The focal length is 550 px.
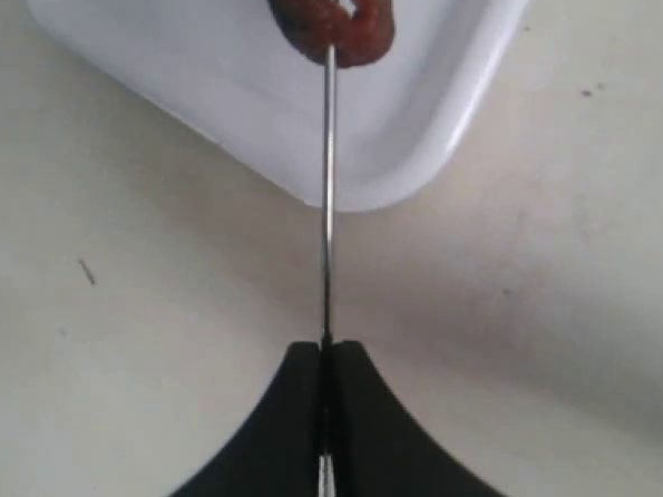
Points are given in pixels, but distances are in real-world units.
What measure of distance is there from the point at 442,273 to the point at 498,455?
0.135ft

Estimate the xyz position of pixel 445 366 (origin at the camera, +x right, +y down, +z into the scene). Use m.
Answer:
(0.026, 0.027, 0.130)

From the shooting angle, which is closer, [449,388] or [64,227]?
[449,388]

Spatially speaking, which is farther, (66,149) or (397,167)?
(66,149)

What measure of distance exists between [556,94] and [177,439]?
15.4 cm

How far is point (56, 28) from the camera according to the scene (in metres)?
0.205

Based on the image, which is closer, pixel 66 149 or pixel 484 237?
pixel 484 237

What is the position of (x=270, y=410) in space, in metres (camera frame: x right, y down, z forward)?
(-0.010, 0.026, 0.088)

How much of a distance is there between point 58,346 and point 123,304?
0.048 metres

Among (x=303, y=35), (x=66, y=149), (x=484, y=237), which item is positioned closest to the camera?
(x=303, y=35)

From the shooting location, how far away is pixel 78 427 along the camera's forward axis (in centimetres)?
21.8

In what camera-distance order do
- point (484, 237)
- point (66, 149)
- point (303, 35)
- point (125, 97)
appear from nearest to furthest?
point (303, 35) → point (484, 237) → point (125, 97) → point (66, 149)

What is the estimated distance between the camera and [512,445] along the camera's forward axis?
122 millimetres

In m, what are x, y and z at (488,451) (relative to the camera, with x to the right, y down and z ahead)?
(0.035, 0.045, 0.125)

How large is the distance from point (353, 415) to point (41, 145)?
19.2cm

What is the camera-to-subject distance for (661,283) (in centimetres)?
10.4

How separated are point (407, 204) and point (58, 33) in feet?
0.518

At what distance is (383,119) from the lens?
0.133m

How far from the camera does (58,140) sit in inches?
8.42

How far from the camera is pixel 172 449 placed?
187mm

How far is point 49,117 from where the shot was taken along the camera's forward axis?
0.216m

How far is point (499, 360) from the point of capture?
122 millimetres
